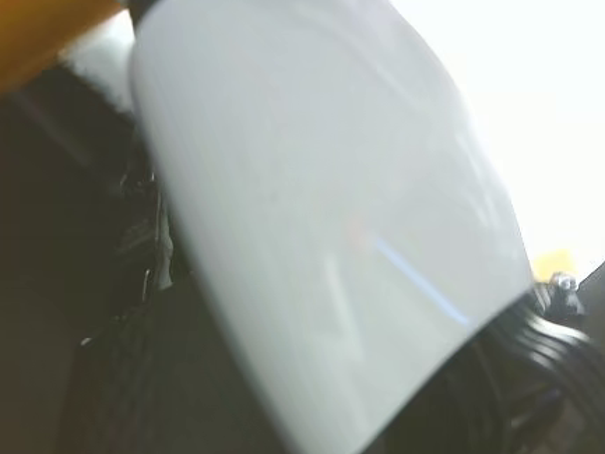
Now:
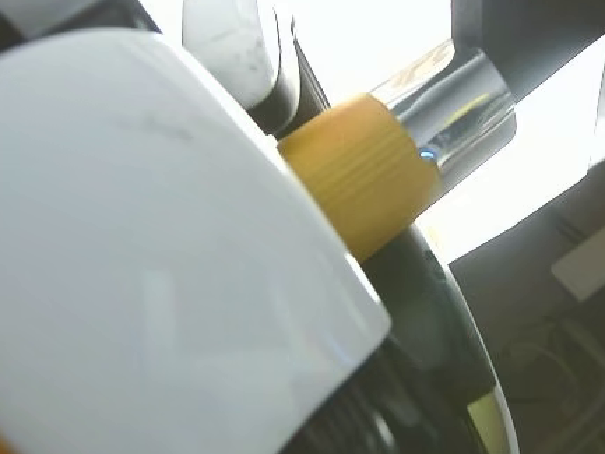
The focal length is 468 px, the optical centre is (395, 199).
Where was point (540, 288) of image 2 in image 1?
out of view
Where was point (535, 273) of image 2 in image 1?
[599, 334]
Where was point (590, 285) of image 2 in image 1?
out of view
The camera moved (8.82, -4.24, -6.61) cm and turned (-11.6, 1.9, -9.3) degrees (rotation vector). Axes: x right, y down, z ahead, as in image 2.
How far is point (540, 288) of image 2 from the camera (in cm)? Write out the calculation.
Same point in image 1: out of view, so can't triangulate
Estimated depth ~ 219.8 cm
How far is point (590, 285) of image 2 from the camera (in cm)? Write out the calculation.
Same point in image 1: out of view, so can't triangulate
Estimated depth ~ 207.8 cm
